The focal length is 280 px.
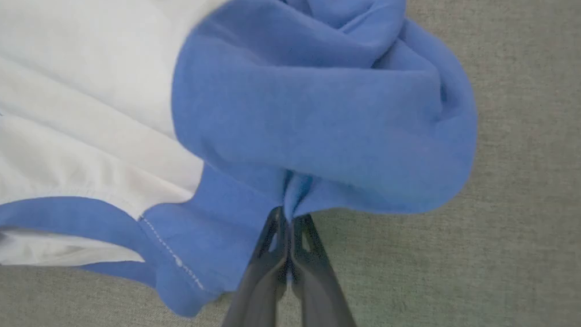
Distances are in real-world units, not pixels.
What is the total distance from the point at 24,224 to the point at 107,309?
65 millimetres

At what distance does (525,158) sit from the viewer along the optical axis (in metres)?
0.137

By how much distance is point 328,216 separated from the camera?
14.3 cm

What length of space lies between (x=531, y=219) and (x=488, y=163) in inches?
1.25

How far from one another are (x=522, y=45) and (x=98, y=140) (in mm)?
240

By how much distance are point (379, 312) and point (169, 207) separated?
0.112 m

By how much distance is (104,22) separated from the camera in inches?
5.25

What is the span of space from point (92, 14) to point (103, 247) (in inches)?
4.58

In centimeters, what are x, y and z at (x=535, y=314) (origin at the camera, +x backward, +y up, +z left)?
(-11.8, -6.6, -10.8)

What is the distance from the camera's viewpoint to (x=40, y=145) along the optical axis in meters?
0.159

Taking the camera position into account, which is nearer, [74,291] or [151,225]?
[151,225]

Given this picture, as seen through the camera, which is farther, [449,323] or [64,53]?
[64,53]

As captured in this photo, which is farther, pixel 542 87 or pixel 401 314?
pixel 542 87

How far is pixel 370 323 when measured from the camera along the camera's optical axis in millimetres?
128

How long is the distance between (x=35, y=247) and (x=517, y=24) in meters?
0.299

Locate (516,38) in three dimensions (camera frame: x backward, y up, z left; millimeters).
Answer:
(-157, 70, -126)

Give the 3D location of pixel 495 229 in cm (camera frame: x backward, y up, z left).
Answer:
(-13.0, -3.1, -9.6)

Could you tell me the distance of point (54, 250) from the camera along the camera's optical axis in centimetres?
14.9

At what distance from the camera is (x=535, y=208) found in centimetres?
13.0

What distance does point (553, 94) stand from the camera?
14.5cm

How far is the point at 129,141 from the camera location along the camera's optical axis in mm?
151
